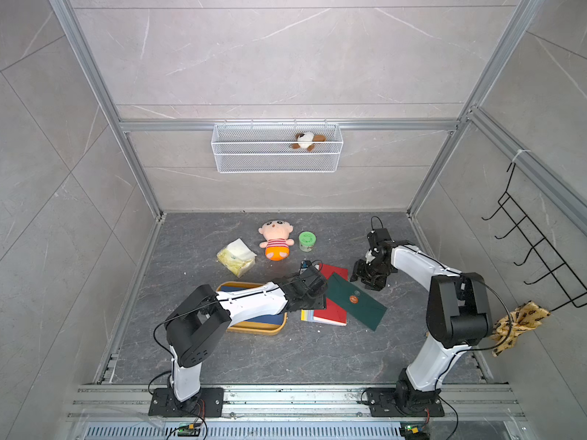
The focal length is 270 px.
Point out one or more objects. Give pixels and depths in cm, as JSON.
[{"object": "aluminium mounting rail", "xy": [496, 401], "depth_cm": 76.1}, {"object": "pink plush doll orange pants", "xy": [276, 231], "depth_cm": 105.0}, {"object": "small brown white plush dog", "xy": [301, 136], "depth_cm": 89.1}, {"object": "white wire mesh basket", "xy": [295, 147], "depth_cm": 89.9}]
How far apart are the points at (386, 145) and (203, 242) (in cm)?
81.8
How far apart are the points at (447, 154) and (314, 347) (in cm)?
86.1
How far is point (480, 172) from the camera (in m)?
0.87
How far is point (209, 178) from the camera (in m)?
1.13
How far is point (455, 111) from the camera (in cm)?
91.8
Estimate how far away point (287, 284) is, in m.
0.66
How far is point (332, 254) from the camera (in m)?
1.08
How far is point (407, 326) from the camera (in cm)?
89.2
